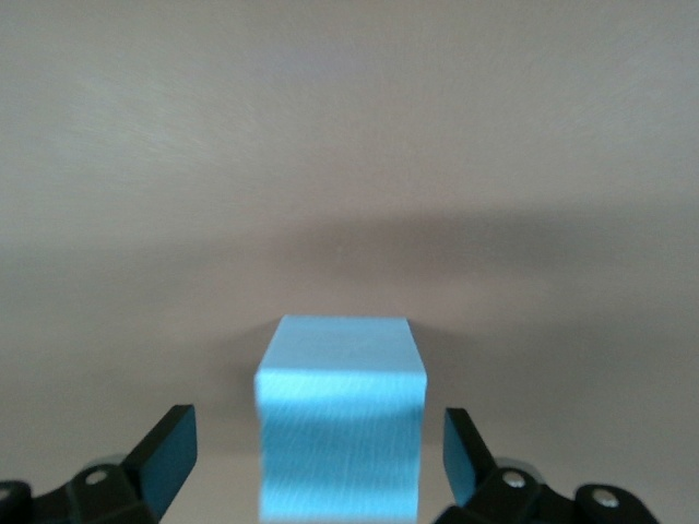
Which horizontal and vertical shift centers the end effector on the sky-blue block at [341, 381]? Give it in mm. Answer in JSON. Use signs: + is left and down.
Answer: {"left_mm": -7, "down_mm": -21}
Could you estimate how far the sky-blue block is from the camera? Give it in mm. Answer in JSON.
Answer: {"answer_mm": 146}
